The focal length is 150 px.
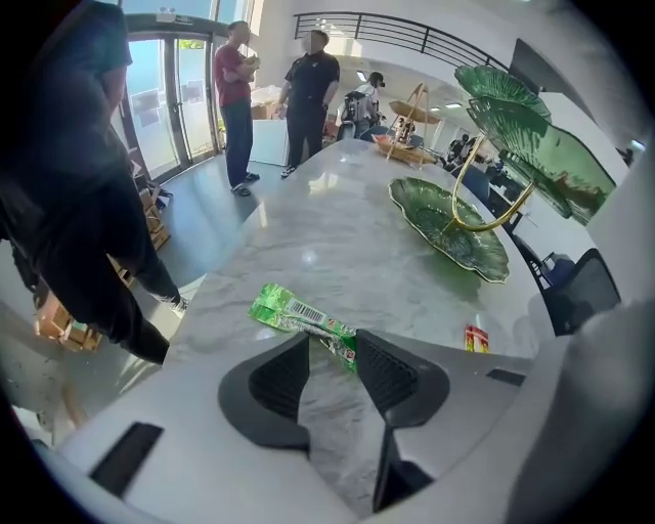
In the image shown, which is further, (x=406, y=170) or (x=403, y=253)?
(x=406, y=170)

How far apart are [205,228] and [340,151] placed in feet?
4.411

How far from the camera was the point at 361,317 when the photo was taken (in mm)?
133

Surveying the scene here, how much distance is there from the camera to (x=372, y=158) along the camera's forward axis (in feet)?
1.601

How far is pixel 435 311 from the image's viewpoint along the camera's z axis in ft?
0.467

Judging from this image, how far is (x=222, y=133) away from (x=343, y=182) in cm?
368.3

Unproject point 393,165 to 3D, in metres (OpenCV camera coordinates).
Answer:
(0.230, -0.328, 0.475)

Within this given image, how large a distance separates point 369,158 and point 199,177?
2.620 m

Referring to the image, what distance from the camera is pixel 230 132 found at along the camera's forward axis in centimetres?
104.0

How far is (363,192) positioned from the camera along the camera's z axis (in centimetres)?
28.7

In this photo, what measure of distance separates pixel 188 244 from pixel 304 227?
1429 millimetres

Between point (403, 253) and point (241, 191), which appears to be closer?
point (403, 253)

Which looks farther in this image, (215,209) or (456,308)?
(215,209)

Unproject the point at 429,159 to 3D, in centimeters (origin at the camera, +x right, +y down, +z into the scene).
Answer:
(40.7, -39.9, 49.6)

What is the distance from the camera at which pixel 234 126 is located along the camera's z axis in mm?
1011

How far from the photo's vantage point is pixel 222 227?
1.198 meters

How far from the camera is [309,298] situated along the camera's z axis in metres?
0.140
